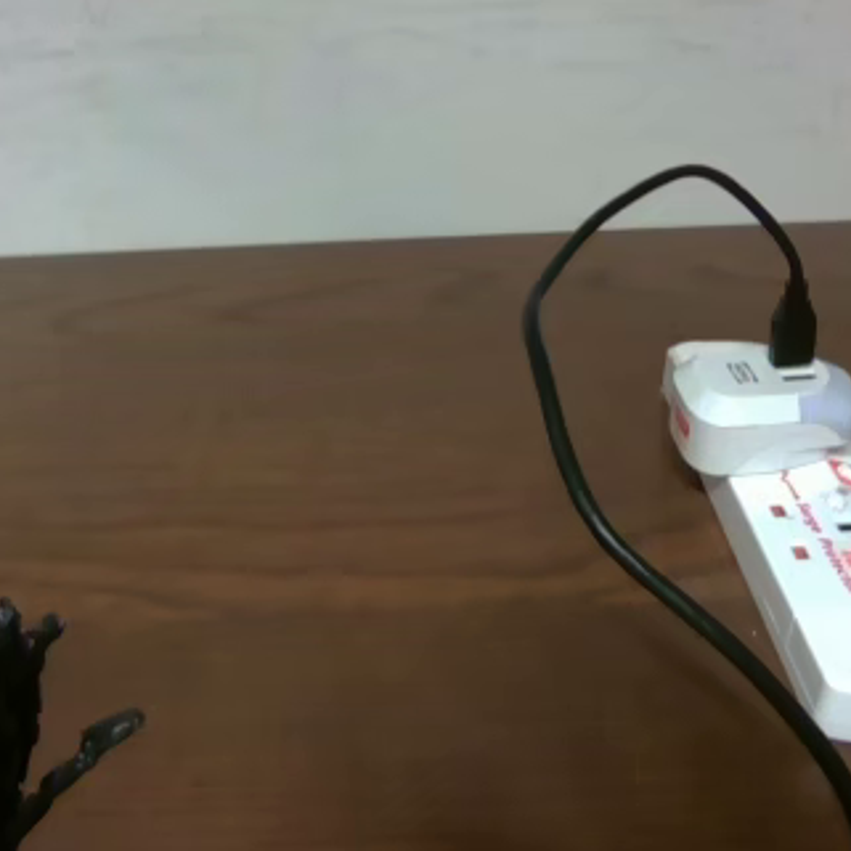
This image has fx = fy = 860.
1. How far apart sideways are the gripper tips and the socket seen at column 815, row 547, and in what direction?
12.9 centimetres right
2. How far is the socket seen at column 815, row 547 in front of your fingers, counting only the gripper's forward direction?
17.9 centimetres
